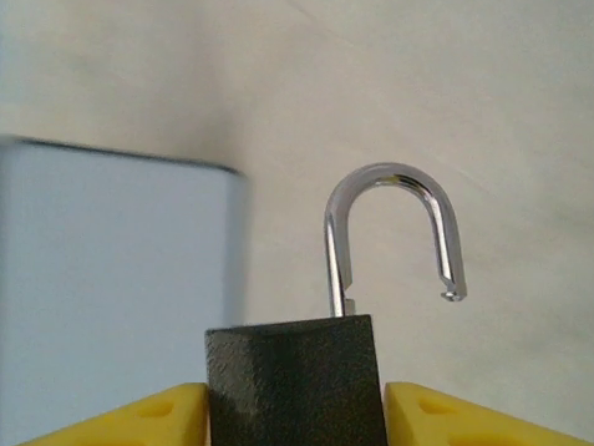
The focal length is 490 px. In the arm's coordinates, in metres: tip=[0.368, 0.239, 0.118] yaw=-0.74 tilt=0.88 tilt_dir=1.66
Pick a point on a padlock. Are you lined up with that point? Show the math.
Padlock: at (292, 398)
Spot straight below the gripper: (295, 409)
Gap right in the picture ≈ 0.004 m
Gap up in the picture ≈ 0.004 m
Picture right, in the arm's axes = (cos(yaw), sin(yaw)) = (cos(-0.74), sin(-0.74)) = (0.738, -0.674)
Picture up, in the arm's axes = (-sin(yaw), cos(yaw)) = (0.674, 0.738)
Move = gap right × picture right + gap up × picture up = 0.004 × (0.738, -0.674) + 0.004 × (0.674, 0.738) = (0.006, 0.000) m
Target = tip + move = (0.368, 0.239) + (0.006, 0.000) = (0.374, 0.239) m
Distance to move = √(0.006² + 0.000²) = 0.006 m
Lined up (within 0.02 m)? 0.006 < 0.02, so yes
